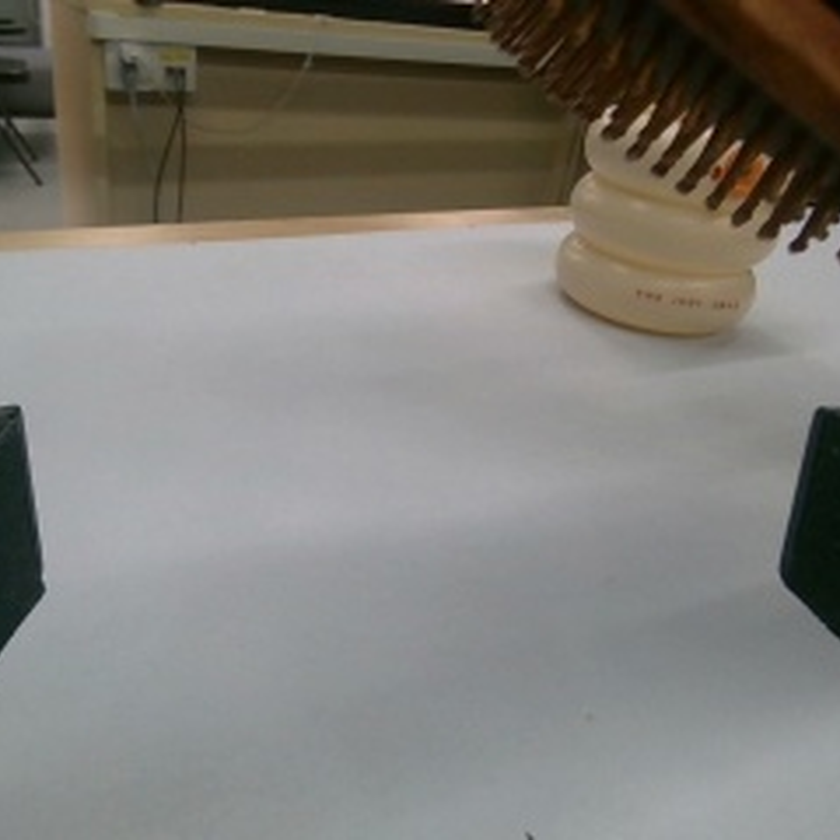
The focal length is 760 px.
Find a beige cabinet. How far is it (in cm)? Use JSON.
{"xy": [323, 120], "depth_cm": 163.6}
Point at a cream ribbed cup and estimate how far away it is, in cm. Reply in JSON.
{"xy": [659, 246], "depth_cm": 36.3}
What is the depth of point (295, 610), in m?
0.197
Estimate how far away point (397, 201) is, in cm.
179.9
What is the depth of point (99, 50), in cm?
141.4
